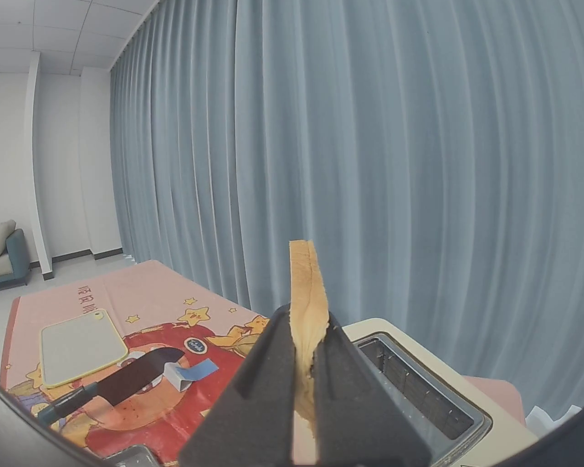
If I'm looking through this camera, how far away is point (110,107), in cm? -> I'd say 269.0 cm.
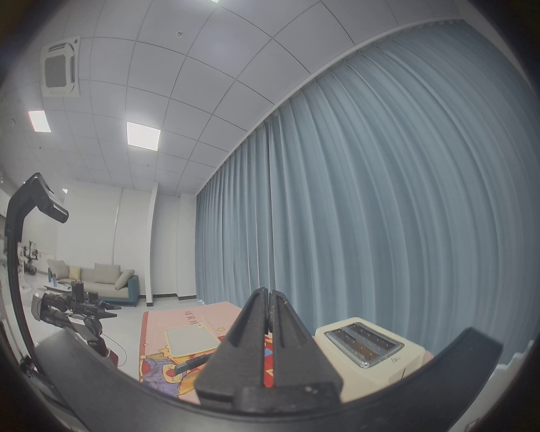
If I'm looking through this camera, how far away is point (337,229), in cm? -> I'd say 93.5 cm.
